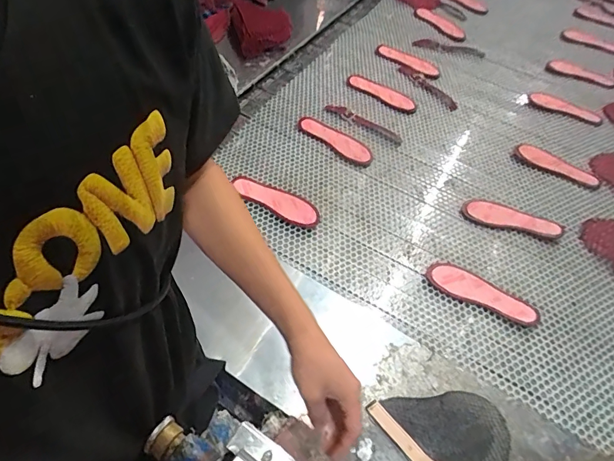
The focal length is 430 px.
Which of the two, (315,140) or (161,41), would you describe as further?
(315,140)

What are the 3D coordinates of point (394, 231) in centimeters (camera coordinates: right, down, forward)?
(20.5, 0.4, 104.6)

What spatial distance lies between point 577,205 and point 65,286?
3.918 ft

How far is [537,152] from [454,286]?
515mm

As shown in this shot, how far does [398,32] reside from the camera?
1.65 metres

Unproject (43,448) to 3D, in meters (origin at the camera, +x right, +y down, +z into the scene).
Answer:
(-0.180, 0.149, 0.278)

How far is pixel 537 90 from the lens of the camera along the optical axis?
1.42m

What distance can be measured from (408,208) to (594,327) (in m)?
0.45

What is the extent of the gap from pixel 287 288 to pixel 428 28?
4.866 feet

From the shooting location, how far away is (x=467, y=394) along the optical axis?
30.15 inches

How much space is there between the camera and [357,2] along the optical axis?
168.4 cm

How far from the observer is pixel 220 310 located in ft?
2.60

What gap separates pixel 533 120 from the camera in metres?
1.36

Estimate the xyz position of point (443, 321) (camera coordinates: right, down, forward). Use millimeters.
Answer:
(274, 184, 899)

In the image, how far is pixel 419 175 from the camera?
1.16 m

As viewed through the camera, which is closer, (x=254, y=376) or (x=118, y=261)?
(x=118, y=261)

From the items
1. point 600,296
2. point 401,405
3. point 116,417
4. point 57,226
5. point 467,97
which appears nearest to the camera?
point 57,226

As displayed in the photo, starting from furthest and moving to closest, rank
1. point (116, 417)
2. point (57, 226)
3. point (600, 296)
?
point (600, 296), point (116, 417), point (57, 226)

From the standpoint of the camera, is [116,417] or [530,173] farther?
[530,173]

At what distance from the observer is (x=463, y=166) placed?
1.20 meters

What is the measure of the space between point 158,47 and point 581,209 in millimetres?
1133

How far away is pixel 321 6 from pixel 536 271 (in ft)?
4.15

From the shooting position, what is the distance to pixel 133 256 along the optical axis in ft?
0.90
